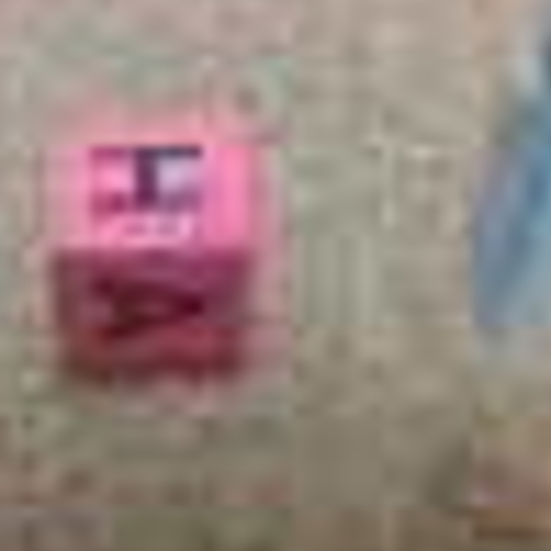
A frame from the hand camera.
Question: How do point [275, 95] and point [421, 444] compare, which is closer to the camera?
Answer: point [421, 444]

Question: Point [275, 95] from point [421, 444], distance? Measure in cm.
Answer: around 10.1 centimetres

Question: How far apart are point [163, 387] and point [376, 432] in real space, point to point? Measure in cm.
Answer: around 4.2 centimetres

